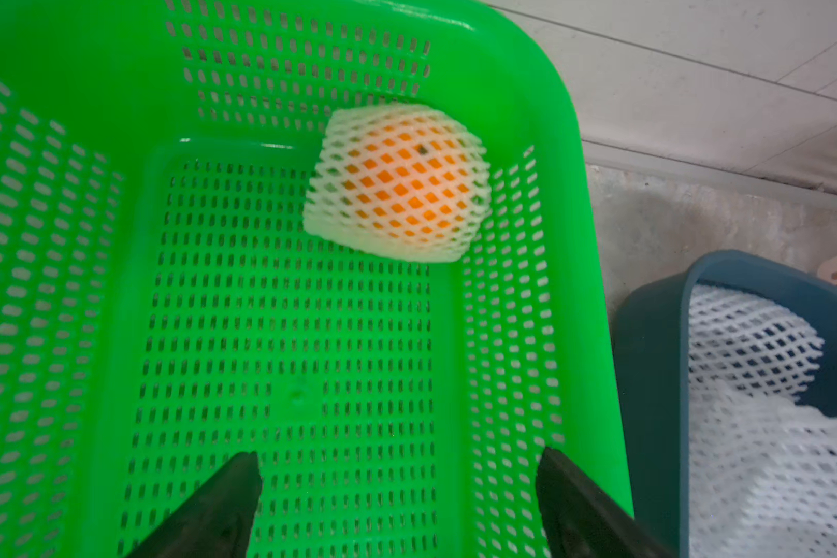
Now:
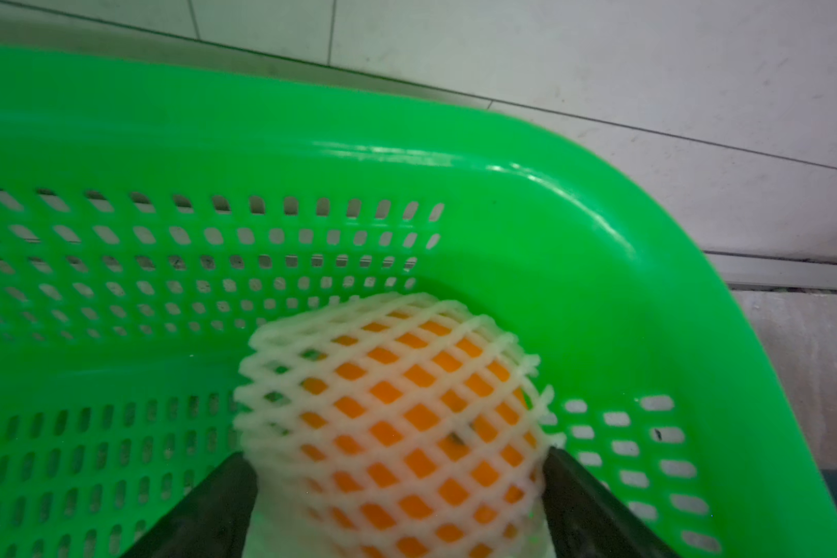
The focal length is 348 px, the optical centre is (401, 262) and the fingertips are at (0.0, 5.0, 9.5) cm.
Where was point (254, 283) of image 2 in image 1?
[333, 92]
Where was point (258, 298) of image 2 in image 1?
[334, 105]
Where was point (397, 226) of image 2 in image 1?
[407, 55]
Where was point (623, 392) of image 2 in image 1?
[516, 153]
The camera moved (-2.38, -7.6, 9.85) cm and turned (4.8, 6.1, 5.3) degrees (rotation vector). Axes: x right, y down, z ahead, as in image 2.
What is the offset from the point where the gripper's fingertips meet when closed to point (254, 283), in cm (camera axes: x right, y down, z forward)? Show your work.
Match in image 1: (333, 92)
Lens distortion: small, but non-square pixels can throw off triangulation
Estimated depth ~ 10.7 cm
Right of the camera = (x - centre x) * depth / focal length = (254 - 401) * 10.7 / 348 = -4.5 cm
Down from the camera = (y - centre y) * depth / focal length = (283 - 262) * 10.7 / 348 = 0.6 cm
From the fingertips = (right, down, depth) - fingertips = (-4.5, 0.6, 10.7) - (0.0, 5.0, 9.5) = (-4.5, -4.4, 1.2) cm
Between the fingers? no
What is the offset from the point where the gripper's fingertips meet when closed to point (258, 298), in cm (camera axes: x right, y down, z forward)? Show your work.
Match in image 1: (334, 105)
Lens distortion: small, but non-square pixels can throw off triangulation
Estimated depth ~ 11.0 cm
Right of the camera = (x - centre x) * depth / focal length = (258 - 401) * 11.0 / 348 = -4.5 cm
Down from the camera = (y - centre y) * depth / focal length = (298 - 262) * 11.0 / 348 = 1.1 cm
From the fingertips = (right, down, depth) - fingertips = (-4.5, 1.1, 11.0) - (0.0, 5.0, 9.5) = (-4.5, -3.9, 1.5) cm
Between the fingers? no
